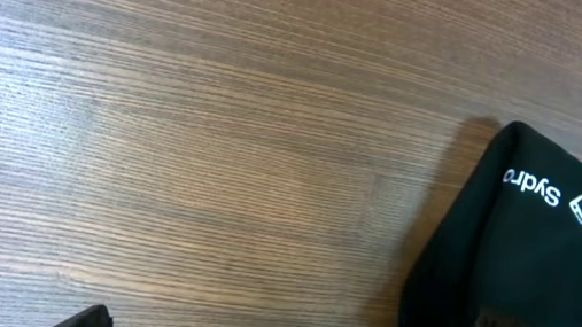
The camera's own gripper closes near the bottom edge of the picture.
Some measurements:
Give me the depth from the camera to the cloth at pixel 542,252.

230 mm

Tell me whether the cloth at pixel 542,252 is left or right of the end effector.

right

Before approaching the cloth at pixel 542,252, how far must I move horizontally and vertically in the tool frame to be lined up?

right: 153 mm, down: 63 mm

